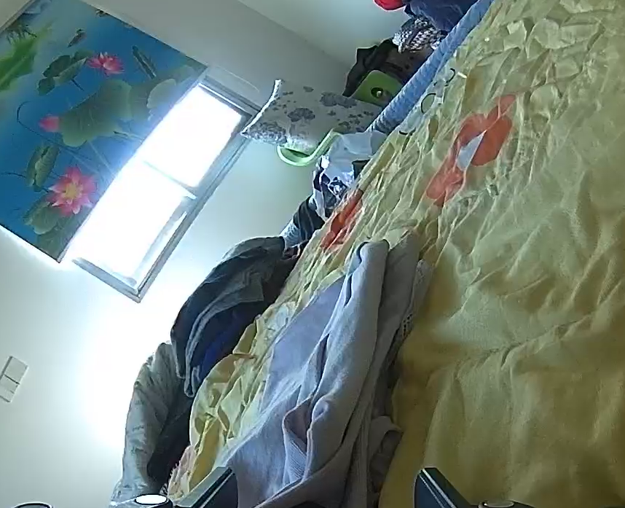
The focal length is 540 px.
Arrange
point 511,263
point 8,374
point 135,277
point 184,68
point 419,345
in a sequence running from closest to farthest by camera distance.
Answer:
point 511,263
point 419,345
point 8,374
point 135,277
point 184,68

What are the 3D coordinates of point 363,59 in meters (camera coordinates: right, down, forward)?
(0.247, -0.993, 2.605)

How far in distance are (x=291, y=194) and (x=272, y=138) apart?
0.342 meters

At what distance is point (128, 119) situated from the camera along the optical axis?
2.443 meters

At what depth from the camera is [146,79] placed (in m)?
2.532

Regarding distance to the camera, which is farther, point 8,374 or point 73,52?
point 73,52

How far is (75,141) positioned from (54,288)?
2.304ft

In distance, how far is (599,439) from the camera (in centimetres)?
10.7

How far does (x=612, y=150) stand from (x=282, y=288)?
701 mm

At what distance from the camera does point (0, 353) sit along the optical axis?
196.8 centimetres

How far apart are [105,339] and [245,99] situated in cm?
135.1

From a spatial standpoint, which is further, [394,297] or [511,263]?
[394,297]

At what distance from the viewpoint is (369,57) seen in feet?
8.400

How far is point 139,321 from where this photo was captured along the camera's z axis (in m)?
2.195

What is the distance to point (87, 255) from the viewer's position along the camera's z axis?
87.97 inches

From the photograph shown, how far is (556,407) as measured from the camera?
0.129 meters

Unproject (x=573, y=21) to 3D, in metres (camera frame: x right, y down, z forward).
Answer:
(0.162, -0.157, 0.295)

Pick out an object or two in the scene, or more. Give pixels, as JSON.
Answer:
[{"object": "window", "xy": [169, 185]}]
